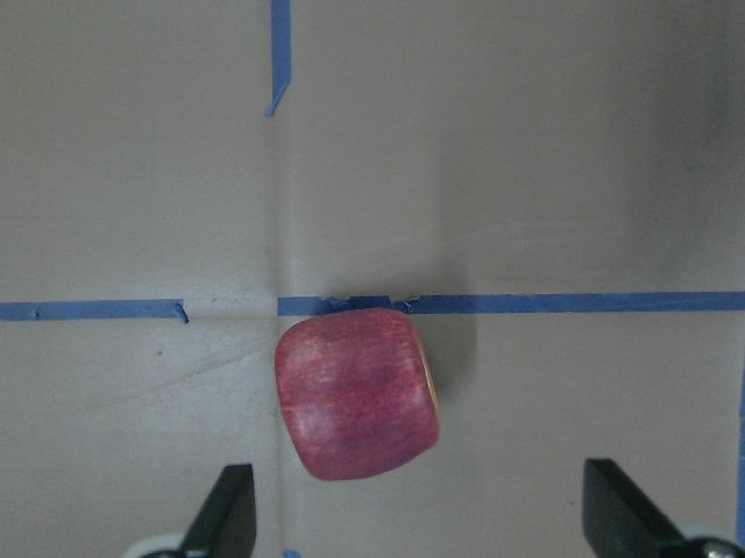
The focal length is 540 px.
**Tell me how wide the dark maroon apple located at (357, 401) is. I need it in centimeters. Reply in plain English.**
Side to side, the width of the dark maroon apple located at (357, 401) is about 6.3 centimeters.

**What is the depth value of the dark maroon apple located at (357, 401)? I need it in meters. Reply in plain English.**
Relative to the camera, the dark maroon apple located at (357, 401) sits at a depth of 0.220 meters.

